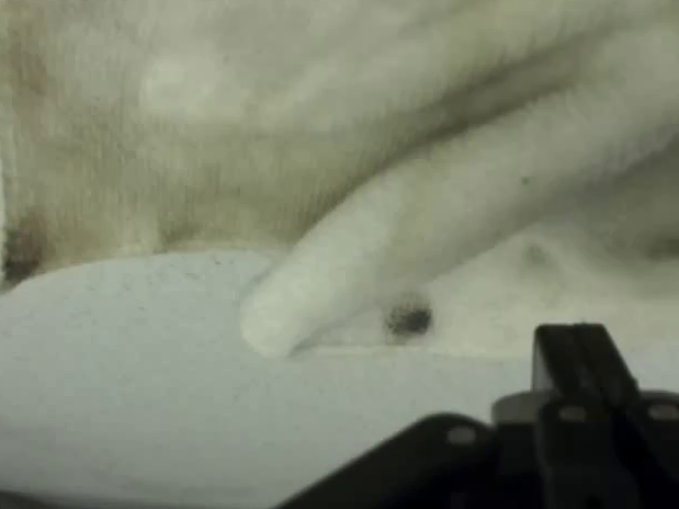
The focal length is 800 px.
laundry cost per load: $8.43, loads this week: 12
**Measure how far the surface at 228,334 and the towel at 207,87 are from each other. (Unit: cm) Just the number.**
13.1

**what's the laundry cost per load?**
The laundry cost is $8.43 per load.

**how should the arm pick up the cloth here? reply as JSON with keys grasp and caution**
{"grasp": "pinch a raised fold and lift slowly", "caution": "avoid pressing the fingertips hard into the surface underneath"}

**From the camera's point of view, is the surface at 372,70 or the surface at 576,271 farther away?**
surface at 576,271

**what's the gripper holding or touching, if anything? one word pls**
Nothing

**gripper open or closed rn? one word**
Closed

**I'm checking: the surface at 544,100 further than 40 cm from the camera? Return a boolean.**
false

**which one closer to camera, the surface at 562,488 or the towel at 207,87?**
surface at 562,488

